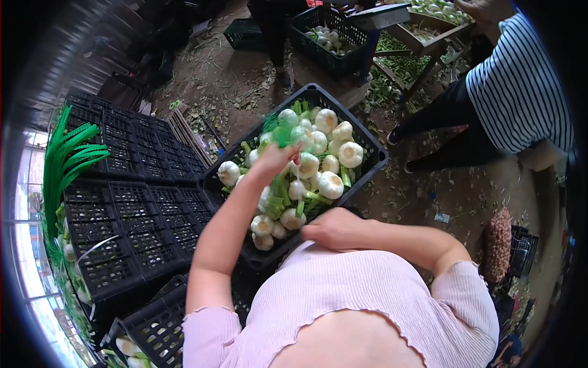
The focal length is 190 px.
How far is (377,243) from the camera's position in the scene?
279mm

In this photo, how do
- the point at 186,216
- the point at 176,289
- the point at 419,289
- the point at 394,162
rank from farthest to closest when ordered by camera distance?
1. the point at 394,162
2. the point at 186,216
3. the point at 176,289
4. the point at 419,289

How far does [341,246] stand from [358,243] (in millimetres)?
29

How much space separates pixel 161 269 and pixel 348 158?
2.282 ft

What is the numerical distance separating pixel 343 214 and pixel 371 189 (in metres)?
1.119

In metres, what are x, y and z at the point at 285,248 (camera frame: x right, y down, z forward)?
(-0.015, 0.143, 0.454)

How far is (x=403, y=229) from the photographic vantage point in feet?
0.902

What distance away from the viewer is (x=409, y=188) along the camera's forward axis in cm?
126.6

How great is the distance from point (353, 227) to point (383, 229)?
0.171 ft

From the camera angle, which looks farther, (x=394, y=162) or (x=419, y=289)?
(x=394, y=162)

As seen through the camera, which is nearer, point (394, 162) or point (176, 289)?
point (176, 289)

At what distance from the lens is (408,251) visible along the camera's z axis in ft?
0.857

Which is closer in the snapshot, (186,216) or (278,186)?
(278,186)

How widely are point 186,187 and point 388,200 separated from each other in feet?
4.657

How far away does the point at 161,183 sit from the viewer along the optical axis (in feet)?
2.759

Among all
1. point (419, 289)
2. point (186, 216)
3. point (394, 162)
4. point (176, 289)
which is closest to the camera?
point (419, 289)

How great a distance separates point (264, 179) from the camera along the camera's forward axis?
1.061ft

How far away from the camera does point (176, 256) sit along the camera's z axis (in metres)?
0.626

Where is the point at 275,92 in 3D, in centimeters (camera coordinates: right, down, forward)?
(-14.0, -86.4, 151.0)

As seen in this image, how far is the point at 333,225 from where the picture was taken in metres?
0.309

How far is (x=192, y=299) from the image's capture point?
22.8 centimetres

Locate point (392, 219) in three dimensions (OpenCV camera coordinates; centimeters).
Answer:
(78.3, 22.4, 130.2)

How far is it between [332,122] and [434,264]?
1.325 ft
